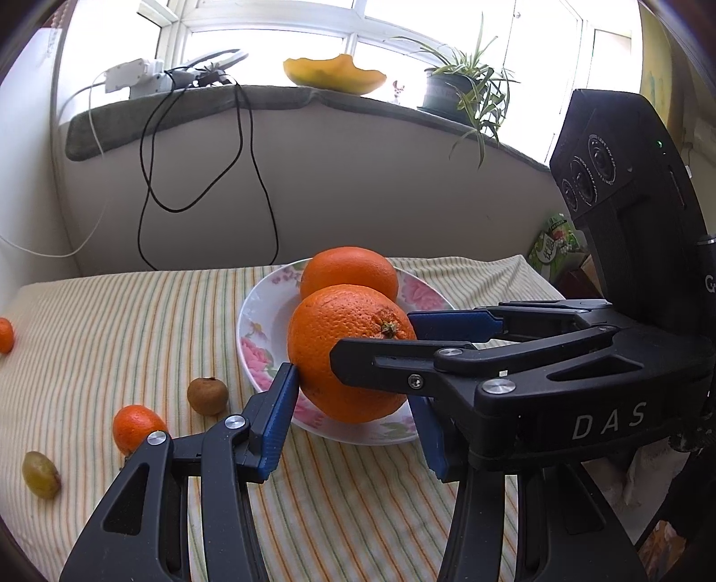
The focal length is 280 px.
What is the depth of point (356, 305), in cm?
12.4
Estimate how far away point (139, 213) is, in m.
0.332
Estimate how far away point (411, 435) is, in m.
0.135
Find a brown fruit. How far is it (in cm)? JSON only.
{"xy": [207, 395], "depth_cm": 14.1}
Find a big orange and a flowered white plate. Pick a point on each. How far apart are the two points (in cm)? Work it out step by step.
Big orange: pixel (344, 265), depth ≈ 19.1 cm
Flowered white plate: pixel (267, 310), depth ≈ 20.0 cm
Difference in the image plane ≈ 6.6 cm
Depth difference = 20.0 - 19.1 = 0.9 cm
Straight-line distance = sqrt(difference in the image plane^2 + depth difference^2) = sqrt(6.6^2 + 0.9^2) = 6.7 cm
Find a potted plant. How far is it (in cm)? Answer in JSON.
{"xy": [466, 92], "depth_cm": 34.4}
